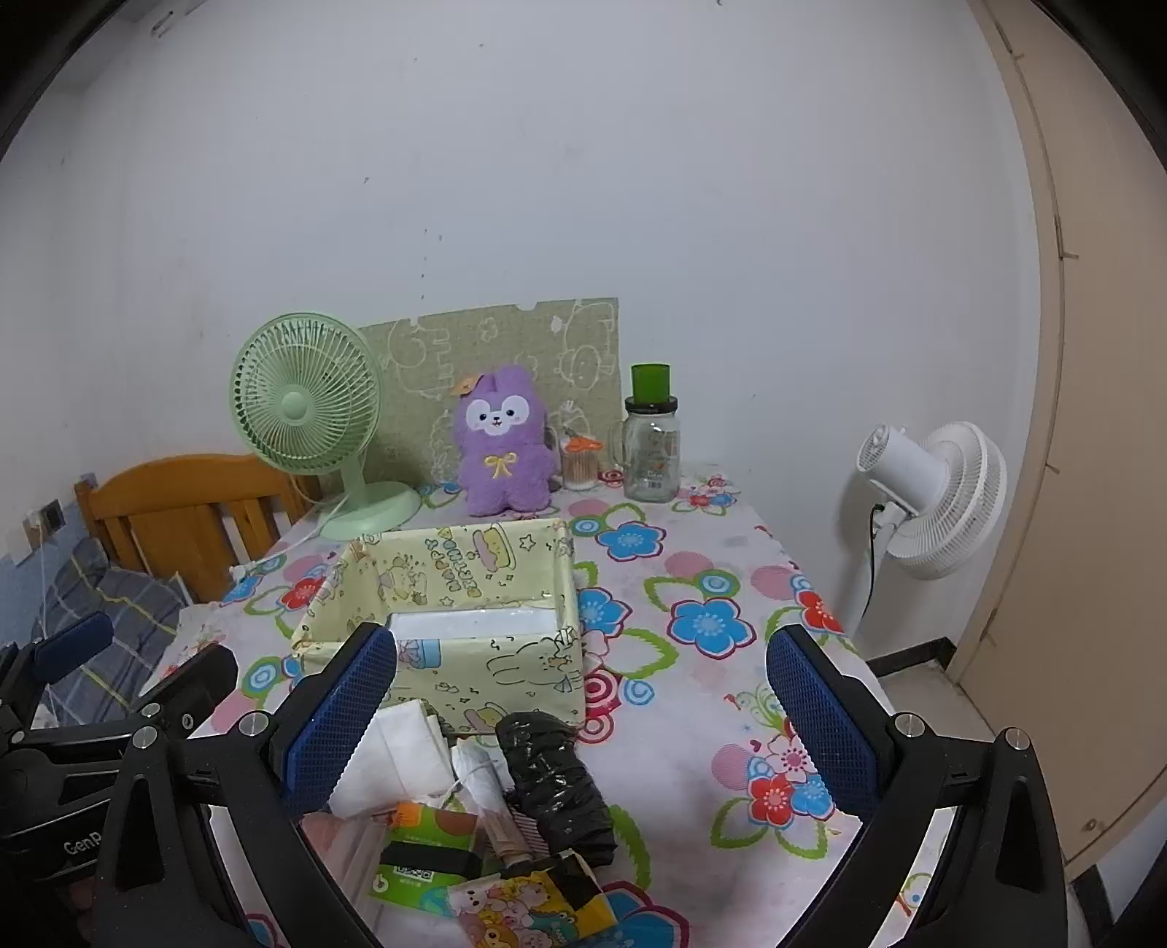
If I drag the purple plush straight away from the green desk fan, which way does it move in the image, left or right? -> Right.
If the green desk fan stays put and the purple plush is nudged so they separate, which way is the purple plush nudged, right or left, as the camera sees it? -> Right.
